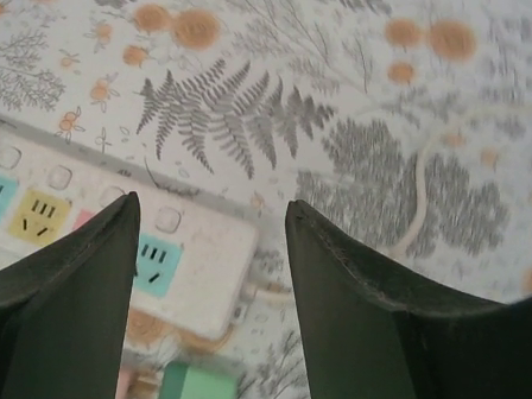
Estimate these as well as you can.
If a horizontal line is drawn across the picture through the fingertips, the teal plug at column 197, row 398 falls below it.
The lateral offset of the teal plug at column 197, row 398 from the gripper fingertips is 1cm to the left.
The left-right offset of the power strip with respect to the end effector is 13cm to the left.
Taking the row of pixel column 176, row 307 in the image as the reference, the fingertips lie above it.
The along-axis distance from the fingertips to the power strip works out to 10cm.
